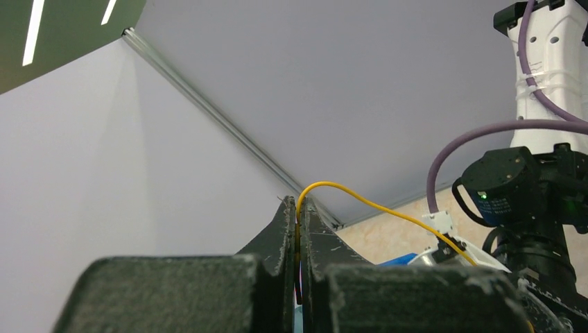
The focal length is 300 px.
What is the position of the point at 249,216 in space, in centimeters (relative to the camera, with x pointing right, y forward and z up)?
(-15.1, 92.8, -15.3)

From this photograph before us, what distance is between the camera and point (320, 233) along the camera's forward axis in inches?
3.83

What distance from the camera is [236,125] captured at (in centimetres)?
101.0

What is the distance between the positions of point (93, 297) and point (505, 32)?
1.666ft

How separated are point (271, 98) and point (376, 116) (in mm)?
316

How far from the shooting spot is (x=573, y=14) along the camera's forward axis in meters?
0.34

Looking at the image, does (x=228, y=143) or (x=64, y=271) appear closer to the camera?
(x=64, y=271)

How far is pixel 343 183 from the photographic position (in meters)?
1.04

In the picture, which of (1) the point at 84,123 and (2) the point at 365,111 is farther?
(2) the point at 365,111

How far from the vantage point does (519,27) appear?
0.37 meters

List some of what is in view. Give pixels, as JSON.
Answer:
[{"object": "yellow cable", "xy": [322, 183]}]

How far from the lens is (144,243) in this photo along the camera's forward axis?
0.69m

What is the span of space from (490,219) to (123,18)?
4.00 metres

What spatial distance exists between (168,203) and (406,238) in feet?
2.14

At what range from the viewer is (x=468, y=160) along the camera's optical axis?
85.7cm

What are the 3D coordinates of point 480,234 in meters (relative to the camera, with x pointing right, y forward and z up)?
(0.418, 0.684, -0.156)

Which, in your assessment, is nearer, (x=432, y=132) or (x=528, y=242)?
(x=528, y=242)

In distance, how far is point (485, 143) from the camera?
81.0 centimetres
